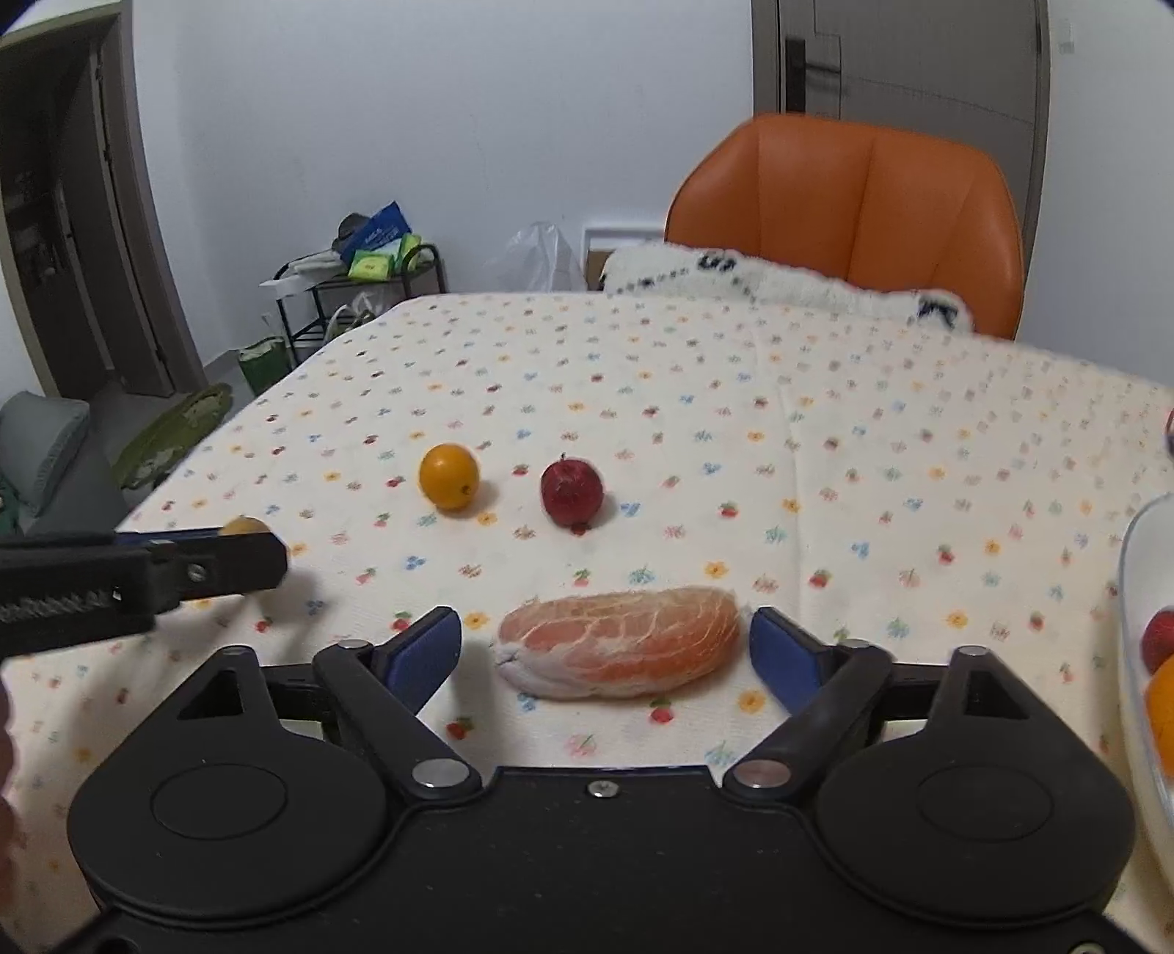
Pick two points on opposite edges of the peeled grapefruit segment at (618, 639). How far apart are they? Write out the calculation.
Physical size ≈ 3.0 cm
Opposite edges: (615, 592), (624, 699)
Size in pixels = √((624 − 615)² + (699 − 592)²) = 107 px
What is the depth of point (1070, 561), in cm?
16.7
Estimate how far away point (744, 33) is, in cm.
105.7
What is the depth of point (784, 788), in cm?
5.4
